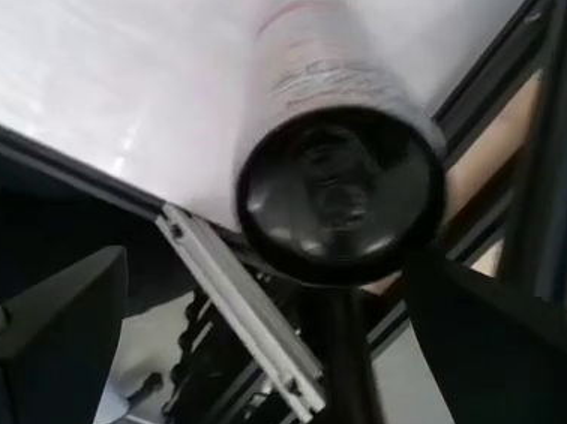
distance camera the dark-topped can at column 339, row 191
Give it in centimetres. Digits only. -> 12.0
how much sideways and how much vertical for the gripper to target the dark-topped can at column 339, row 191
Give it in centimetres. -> right: 1.7 and up: 1.2
